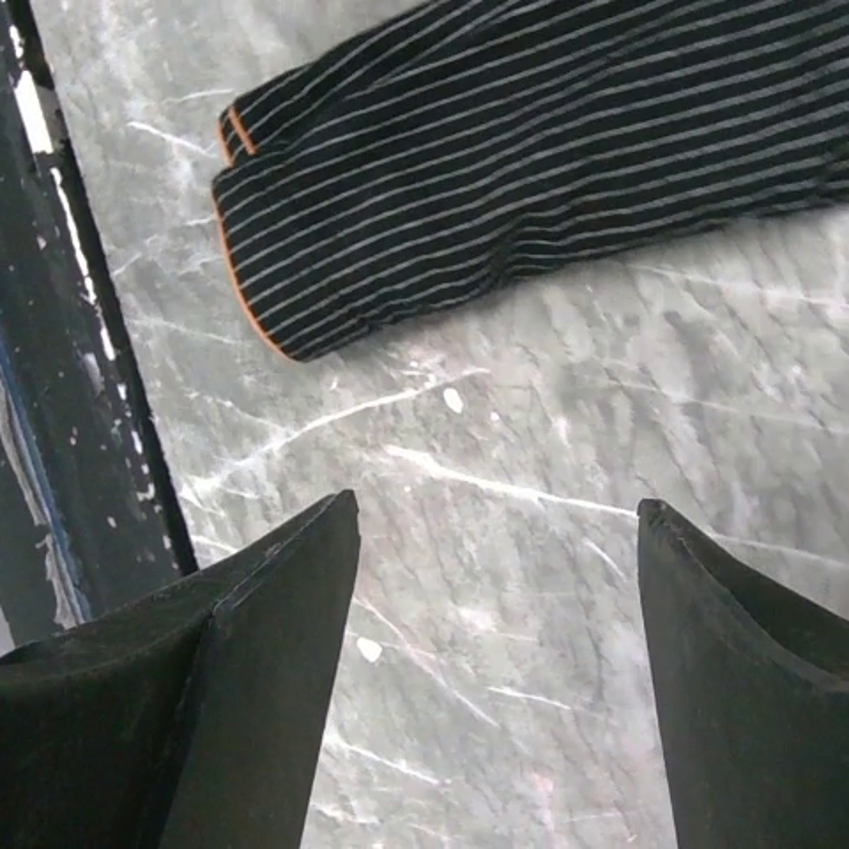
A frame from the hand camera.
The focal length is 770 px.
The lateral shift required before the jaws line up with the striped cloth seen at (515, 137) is 4 mm right.
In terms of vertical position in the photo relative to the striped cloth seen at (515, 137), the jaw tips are further down.
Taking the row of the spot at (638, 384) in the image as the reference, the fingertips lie below it.
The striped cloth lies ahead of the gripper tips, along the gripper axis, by 110 mm.
